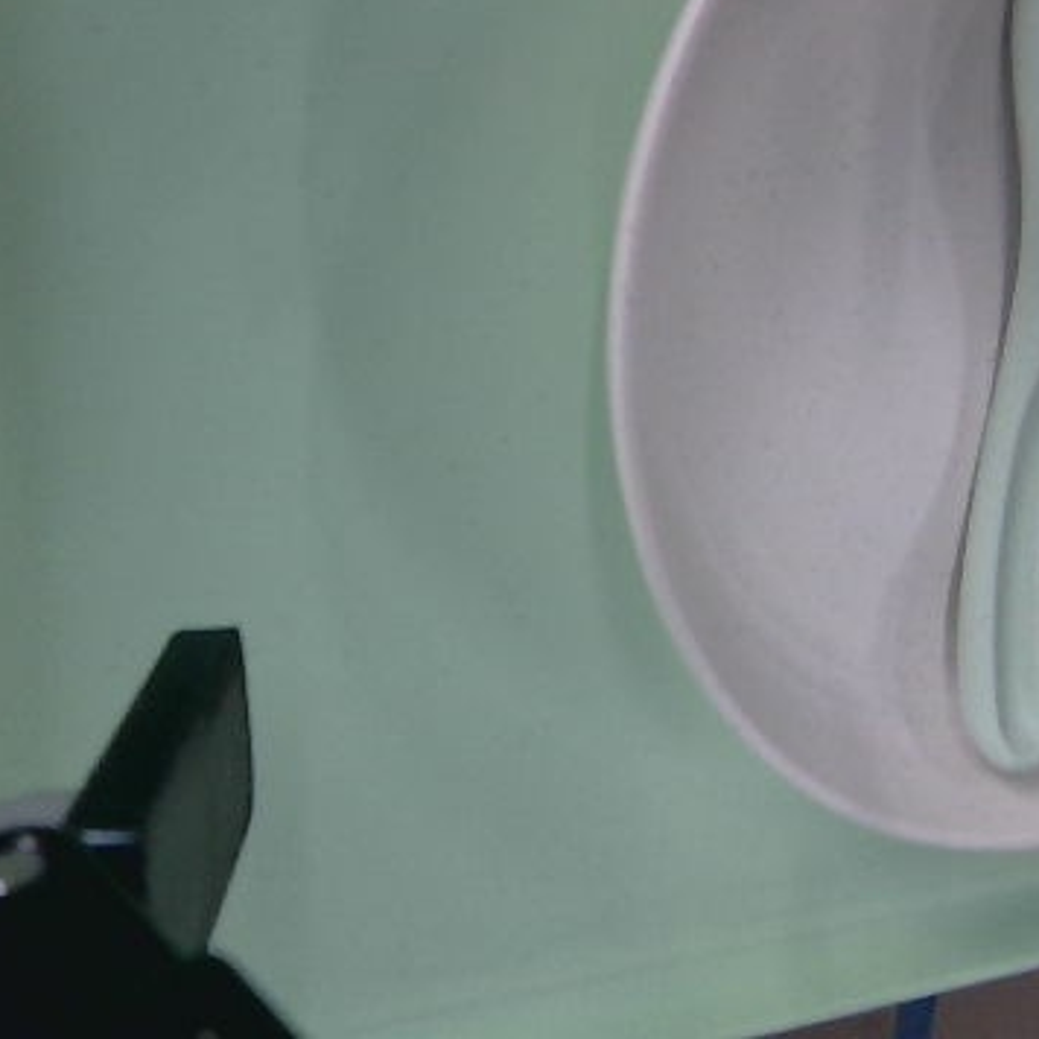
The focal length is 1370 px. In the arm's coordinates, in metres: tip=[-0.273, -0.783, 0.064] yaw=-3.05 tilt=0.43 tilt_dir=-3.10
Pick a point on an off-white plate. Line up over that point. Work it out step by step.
Off-white plate: pixel (812, 249)
Spot straight below the gripper: (489, 518)
Error right in the image ≈ 0.053 m
Error up in the image ≈ 0.038 m
Image right, in the arm's axes = (cos(yaw), sin(yaw)) = (cos(-3.05), sin(-3.05)) = (-0.996, -0.091)
Image up, in the arm's axes = (-sin(yaw), cos(yaw)) = (0.091, -0.996)
Move = error right × image right + error up × image up = 0.053 × (-0.996, -0.091) + 0.038 × (0.091, -0.996) = (-0.049, -0.043) m
Goal = tip + move = (-0.273, -0.783) + (-0.049, -0.043) = (-0.322, -0.826) m
Distance to move = √((-0.049)² + (-0.043)²) = 0.065 m
Lined up already (within 0.02 m)? 0.065 ≥ 0.02, so no
